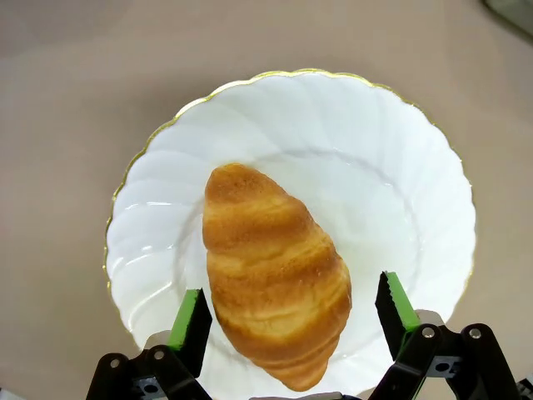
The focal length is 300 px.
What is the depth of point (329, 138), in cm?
14.3
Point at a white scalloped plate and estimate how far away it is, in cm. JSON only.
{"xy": [376, 175], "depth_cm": 15.1}
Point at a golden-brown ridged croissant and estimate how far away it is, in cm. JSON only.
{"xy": [278, 274], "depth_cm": 12.4}
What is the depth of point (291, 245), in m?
0.127
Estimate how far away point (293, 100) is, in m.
0.134
